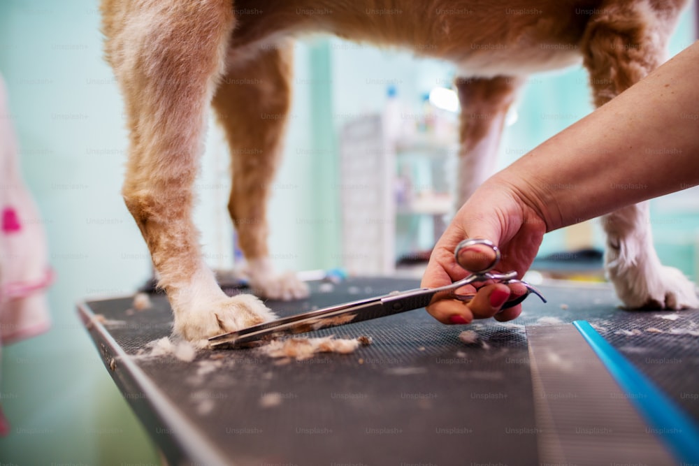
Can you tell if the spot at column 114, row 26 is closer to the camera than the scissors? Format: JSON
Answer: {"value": false}
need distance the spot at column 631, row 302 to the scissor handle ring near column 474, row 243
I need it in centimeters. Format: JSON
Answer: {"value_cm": 22.9}
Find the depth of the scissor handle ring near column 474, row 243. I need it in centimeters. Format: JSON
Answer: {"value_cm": 28.7}
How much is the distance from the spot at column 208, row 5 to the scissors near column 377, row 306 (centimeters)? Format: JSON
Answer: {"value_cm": 27.5}
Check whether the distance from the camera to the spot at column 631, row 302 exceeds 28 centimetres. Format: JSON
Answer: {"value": true}
